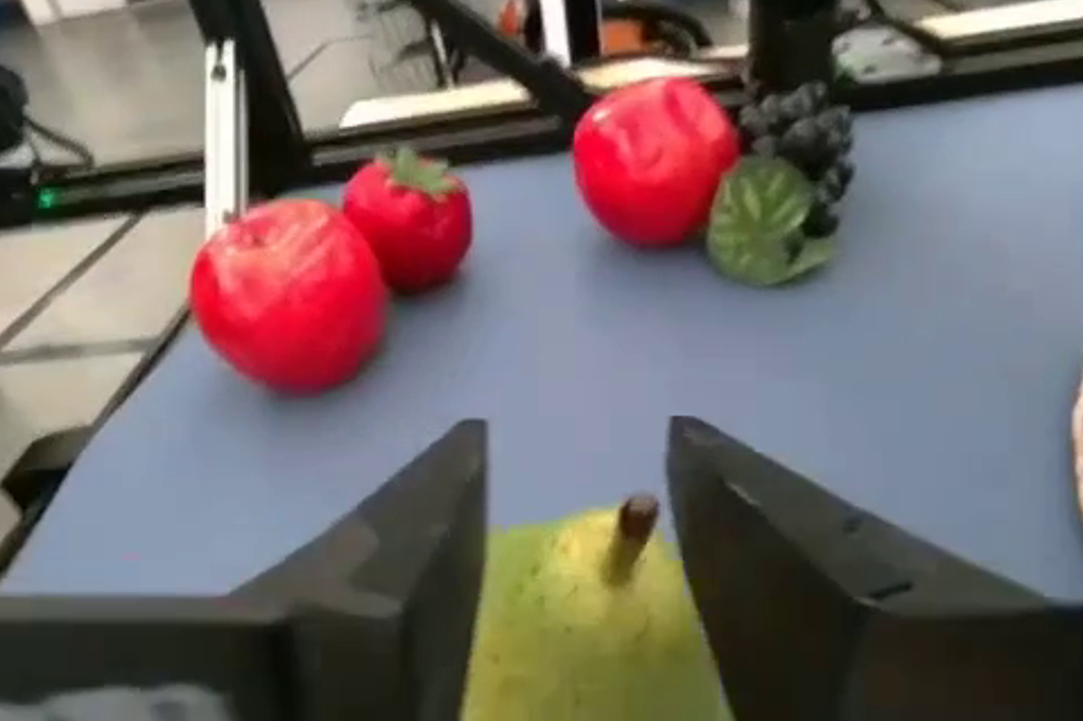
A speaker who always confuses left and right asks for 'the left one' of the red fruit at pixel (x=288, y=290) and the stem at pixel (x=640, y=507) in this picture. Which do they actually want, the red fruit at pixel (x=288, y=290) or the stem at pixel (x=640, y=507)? the stem
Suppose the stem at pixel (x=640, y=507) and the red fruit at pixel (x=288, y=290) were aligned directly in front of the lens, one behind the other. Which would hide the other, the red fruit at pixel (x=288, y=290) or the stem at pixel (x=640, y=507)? the stem
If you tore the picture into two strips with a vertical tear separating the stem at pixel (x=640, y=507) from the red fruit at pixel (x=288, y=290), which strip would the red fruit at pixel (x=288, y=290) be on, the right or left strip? left
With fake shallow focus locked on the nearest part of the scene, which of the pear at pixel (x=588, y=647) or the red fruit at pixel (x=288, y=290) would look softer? the red fruit
